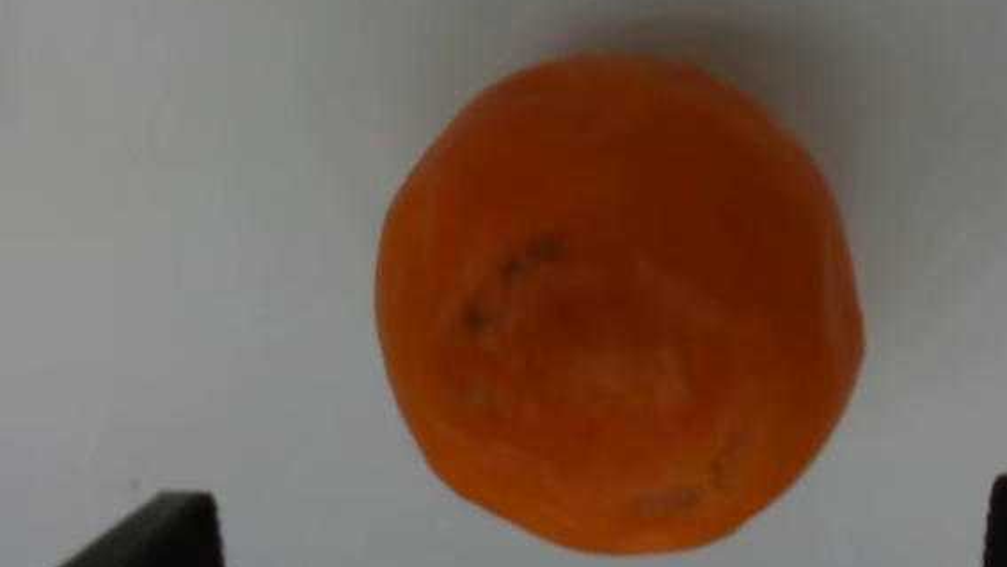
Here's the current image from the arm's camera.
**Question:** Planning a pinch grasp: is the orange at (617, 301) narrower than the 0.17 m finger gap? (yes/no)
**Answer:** Yes.

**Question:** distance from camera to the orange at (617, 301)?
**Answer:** 136 mm or so.

